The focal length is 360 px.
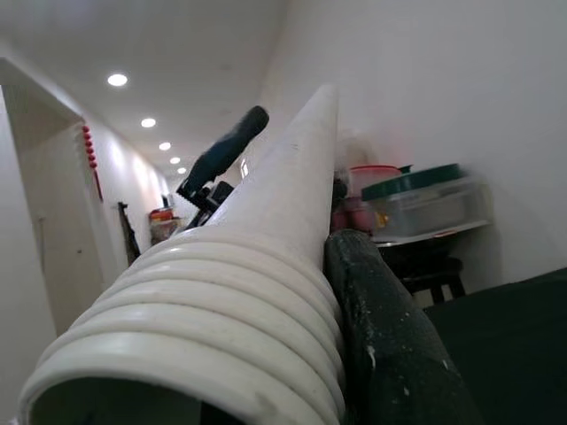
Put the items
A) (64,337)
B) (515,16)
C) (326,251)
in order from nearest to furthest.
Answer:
(64,337)
(326,251)
(515,16)

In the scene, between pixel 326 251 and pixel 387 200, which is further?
pixel 387 200

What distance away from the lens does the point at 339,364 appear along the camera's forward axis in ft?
0.22

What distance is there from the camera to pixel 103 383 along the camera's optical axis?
0.239 feet

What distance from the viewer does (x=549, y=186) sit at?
81.1 centimetres

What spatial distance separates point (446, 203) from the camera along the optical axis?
973 mm

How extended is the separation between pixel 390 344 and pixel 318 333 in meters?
0.01

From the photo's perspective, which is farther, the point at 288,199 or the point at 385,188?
the point at 385,188

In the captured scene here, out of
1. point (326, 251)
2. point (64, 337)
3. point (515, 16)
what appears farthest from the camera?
point (515, 16)

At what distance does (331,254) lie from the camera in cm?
8.2

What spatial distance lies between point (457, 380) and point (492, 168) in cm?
102.0

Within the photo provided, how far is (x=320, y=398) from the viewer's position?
5.7 centimetres

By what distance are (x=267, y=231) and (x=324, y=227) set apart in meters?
0.03

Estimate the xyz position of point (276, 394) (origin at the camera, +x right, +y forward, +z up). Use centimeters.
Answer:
(-0.1, 5.4, -2.8)

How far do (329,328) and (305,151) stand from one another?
0.08 meters

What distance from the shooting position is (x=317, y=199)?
0.11 metres

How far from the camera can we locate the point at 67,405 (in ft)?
0.23

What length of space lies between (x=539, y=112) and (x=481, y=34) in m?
0.25

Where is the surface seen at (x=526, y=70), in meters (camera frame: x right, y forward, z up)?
(0.558, 0.823, 0.317)

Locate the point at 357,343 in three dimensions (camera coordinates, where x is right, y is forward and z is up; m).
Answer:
(0.013, 0.064, -0.024)

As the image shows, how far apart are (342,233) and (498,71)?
1.00m

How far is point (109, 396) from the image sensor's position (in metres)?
0.07

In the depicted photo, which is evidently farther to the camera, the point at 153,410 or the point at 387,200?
the point at 387,200
